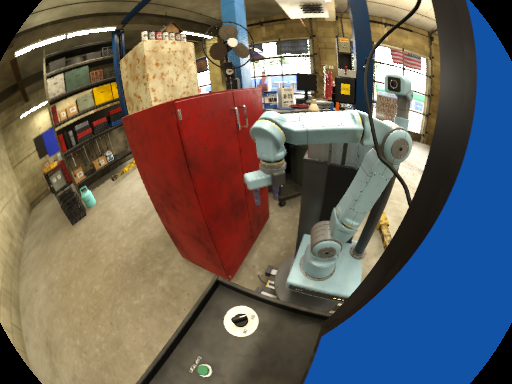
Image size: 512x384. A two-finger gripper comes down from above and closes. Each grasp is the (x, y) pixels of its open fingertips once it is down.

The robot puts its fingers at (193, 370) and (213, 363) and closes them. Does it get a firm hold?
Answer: Yes

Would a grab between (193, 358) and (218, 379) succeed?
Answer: Yes

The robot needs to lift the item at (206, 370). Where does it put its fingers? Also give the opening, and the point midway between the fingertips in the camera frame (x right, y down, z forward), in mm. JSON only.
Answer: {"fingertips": [[203, 359], [207, 381]], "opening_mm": 50, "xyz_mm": [-97, 343, 194]}

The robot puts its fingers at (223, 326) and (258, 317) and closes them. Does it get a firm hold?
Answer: Yes

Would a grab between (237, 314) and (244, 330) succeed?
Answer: Yes

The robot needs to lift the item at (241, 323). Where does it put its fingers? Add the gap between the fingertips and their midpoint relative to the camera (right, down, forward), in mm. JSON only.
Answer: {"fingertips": [[238, 314], [243, 331]], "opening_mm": 42, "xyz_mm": [-32, 270, 285]}

